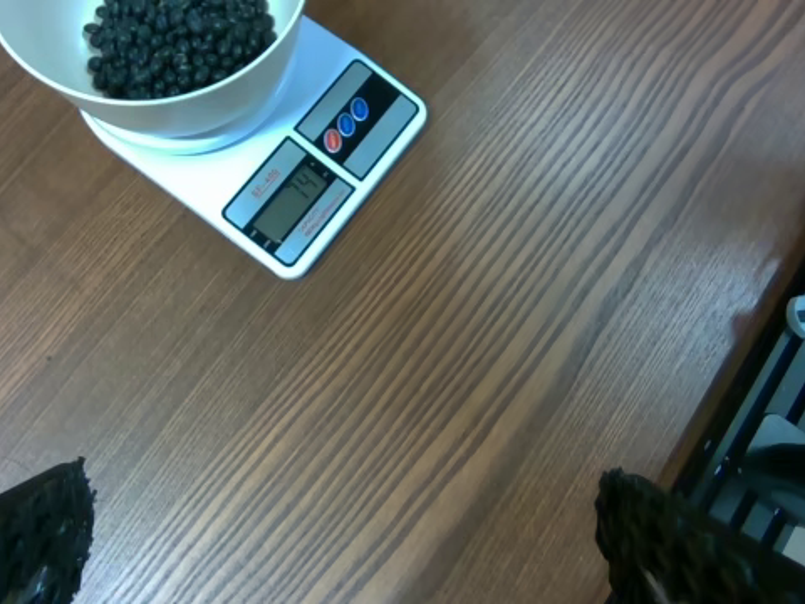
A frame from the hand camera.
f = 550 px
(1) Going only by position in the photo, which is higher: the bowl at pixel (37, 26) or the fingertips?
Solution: The bowl at pixel (37, 26)
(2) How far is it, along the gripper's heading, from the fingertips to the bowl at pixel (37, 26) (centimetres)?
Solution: Around 26.3 cm
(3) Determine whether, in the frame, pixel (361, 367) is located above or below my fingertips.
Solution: Above
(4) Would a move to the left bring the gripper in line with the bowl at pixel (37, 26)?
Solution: Yes
